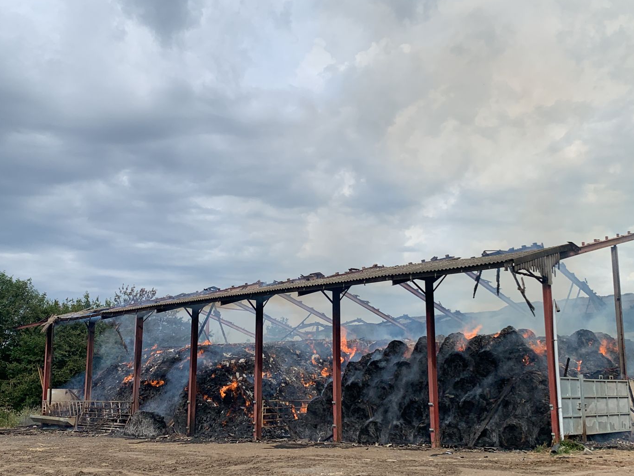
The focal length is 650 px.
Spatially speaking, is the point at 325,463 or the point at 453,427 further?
the point at 453,427

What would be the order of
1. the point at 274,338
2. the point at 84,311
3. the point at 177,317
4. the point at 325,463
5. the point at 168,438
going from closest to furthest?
the point at 325,463 → the point at 168,438 → the point at 84,311 → the point at 274,338 → the point at 177,317

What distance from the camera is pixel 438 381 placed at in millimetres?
20248

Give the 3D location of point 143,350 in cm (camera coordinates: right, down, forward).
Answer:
(-1028, 669, 3835)

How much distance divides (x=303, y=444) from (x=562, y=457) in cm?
824

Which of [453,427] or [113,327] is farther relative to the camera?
[113,327]

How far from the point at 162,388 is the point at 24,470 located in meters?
16.2

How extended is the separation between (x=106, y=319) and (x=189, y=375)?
8.85 metres

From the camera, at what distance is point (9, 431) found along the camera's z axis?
2830 cm

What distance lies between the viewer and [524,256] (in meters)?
16.2

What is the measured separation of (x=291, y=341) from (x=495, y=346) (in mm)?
15014

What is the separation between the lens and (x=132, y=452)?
62.2 feet

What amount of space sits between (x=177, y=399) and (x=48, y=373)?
8770 millimetres

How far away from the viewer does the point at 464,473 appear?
1268 centimetres

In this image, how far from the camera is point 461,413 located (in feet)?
61.6

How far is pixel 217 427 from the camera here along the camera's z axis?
24988 millimetres

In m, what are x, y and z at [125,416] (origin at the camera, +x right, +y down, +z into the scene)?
(-8.60, 8.02, 29.09)

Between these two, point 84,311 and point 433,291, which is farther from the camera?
point 84,311

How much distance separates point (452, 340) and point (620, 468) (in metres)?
8.64

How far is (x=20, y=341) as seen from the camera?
36574 mm

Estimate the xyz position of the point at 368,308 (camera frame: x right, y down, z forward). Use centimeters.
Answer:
(238, 329, 2995)

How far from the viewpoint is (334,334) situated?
2113cm

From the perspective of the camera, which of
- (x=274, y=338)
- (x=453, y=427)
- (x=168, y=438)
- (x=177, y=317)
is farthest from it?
(x=177, y=317)
